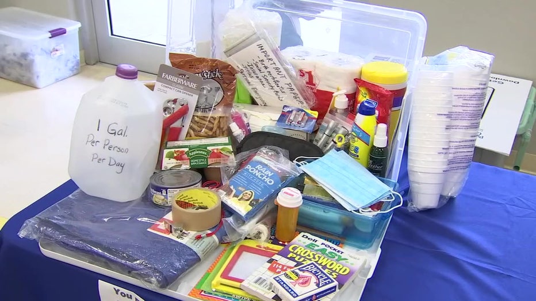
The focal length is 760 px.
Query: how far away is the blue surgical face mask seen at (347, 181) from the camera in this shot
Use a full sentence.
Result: From where the picture was taken, the blue surgical face mask seen at (347, 181) is about 1.4 m away.
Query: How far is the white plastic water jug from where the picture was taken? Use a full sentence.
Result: Along the camera's viewing axis, the white plastic water jug is 1.4 m out.
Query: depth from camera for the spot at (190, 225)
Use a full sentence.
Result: The camera sees the spot at (190, 225) at a depth of 1.3 m.
